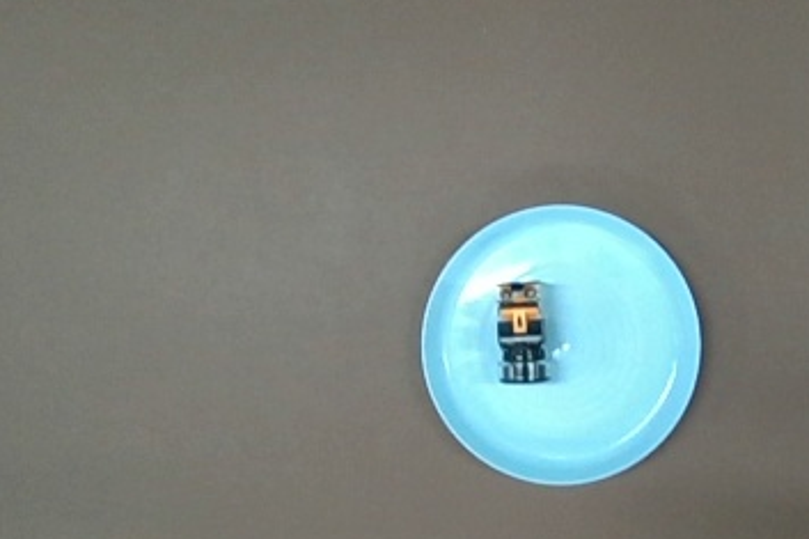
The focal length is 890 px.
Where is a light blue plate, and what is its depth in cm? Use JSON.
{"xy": [615, 294], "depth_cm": 59.3}
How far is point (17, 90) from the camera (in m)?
0.643
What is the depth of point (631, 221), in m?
0.599
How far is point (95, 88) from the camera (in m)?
0.637
